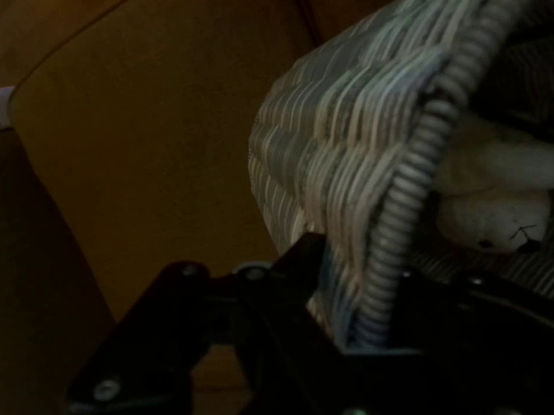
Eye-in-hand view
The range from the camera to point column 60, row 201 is 742 mm.
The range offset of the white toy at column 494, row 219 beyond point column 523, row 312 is 101 mm.
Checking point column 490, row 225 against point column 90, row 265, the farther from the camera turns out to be point column 90, row 265.
